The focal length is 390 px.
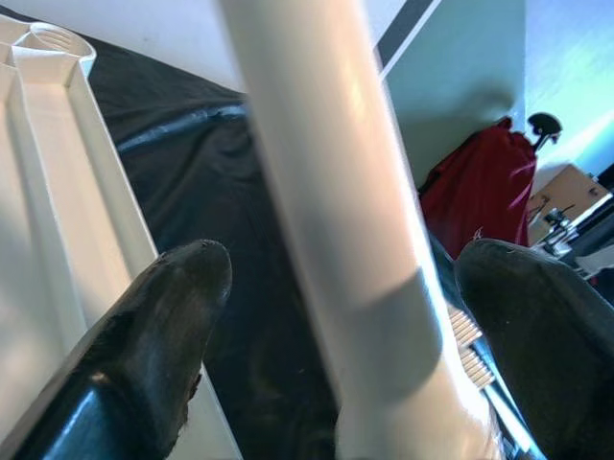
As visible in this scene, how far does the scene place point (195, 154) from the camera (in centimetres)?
42.2

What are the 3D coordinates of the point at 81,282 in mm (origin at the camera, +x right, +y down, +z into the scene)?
(-124, 28, 209)

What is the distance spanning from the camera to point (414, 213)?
3.85 inches

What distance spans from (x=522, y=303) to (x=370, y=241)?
0.034 metres

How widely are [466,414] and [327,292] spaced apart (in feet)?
0.161

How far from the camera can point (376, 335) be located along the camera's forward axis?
92 mm

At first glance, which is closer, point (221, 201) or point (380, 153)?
point (380, 153)

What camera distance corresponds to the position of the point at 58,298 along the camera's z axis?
19.7cm

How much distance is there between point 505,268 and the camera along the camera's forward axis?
0.279 ft

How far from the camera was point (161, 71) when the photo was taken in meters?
0.514

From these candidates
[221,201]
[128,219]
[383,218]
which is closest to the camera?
[383,218]

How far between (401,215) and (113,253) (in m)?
0.198

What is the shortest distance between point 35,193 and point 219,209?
16.3cm

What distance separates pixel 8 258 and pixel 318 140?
0.633ft

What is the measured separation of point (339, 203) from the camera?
0.093m

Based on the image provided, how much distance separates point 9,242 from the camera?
0.672ft

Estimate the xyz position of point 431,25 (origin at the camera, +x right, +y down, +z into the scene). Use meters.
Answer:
(0.271, -0.464, 0.878)

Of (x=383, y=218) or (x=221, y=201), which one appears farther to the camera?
(x=221, y=201)

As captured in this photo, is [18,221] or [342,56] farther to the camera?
[18,221]

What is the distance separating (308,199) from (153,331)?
0.152ft

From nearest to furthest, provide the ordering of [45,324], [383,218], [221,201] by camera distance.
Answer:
[383,218] < [45,324] < [221,201]

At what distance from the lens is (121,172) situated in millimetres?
276

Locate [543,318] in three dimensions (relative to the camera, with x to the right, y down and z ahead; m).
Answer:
(0.044, 0.017, 0.073)
